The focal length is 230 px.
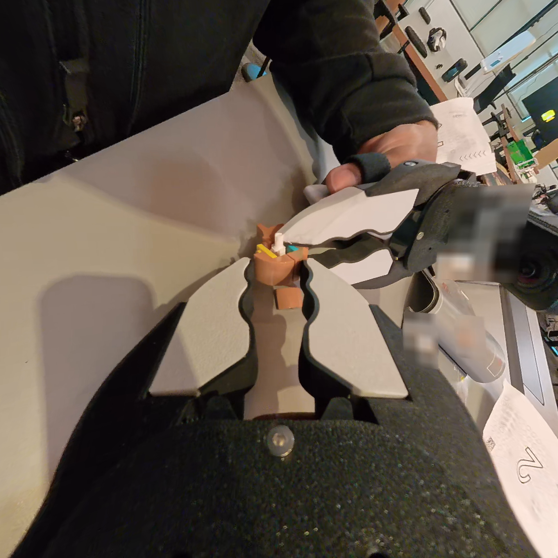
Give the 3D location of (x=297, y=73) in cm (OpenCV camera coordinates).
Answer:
(1.9, -21.5, 24.4)

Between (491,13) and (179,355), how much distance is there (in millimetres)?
6642

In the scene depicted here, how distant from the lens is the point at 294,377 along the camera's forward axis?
0.568 feet

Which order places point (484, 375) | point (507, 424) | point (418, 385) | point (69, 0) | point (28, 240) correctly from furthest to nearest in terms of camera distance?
1. point (507, 424)
2. point (484, 375)
3. point (28, 240)
4. point (69, 0)
5. point (418, 385)

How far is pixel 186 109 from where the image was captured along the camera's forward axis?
199 mm

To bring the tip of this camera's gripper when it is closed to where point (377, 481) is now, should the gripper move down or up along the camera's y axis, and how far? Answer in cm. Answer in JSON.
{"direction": "down", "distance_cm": 4.8}

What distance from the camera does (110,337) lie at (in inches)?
4.83

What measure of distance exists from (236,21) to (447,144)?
346 mm

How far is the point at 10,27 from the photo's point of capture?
8.2cm

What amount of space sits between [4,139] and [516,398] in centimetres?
52.4

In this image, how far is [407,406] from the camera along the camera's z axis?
0.198 ft

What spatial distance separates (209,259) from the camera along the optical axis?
16.6 centimetres

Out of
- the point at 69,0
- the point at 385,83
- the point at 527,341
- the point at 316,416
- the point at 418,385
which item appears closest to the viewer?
the point at 418,385

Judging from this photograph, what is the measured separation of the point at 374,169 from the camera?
14.9cm

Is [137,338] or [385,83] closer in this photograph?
[137,338]

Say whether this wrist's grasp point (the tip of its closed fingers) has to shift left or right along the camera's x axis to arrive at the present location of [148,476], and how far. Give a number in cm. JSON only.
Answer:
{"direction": "left", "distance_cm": 2.4}

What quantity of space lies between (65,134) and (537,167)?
3.98m

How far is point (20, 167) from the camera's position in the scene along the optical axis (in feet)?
0.38

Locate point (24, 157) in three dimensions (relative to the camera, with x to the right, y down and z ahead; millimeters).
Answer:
(-124, -59, 114)

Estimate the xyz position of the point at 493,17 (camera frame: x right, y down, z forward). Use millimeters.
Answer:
(3471, -4232, 3781)

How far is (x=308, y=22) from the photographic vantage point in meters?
0.22

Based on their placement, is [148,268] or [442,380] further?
[148,268]

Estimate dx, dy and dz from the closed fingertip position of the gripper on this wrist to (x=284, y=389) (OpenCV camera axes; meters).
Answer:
(0.004, 0.088, 0.022)

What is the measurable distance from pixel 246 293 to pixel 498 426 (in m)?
0.38

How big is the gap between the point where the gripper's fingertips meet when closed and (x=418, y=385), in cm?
9.6

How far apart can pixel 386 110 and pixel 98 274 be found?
252 mm

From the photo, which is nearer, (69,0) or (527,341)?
(69,0)
